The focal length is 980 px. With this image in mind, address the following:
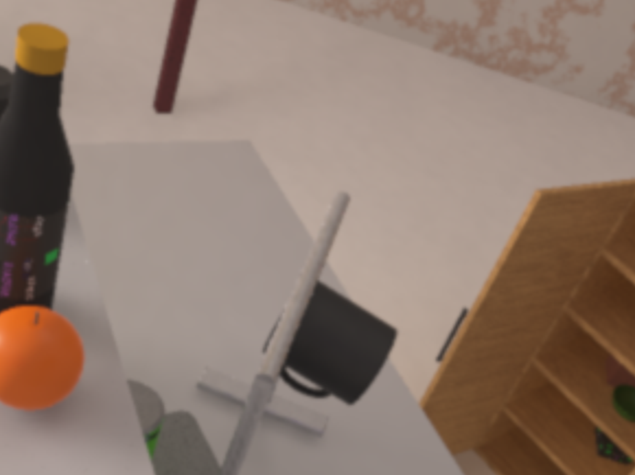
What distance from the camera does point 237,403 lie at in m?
1.150

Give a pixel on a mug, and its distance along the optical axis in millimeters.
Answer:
(336,346), 943 millimeters

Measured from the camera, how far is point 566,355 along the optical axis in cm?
212.9

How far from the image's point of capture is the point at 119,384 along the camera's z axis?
712 mm

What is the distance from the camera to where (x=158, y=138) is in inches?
113.83

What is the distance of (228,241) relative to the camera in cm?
138.6

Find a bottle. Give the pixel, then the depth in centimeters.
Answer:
[22,184], 63.3 centimeters

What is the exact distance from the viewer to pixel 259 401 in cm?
75.6
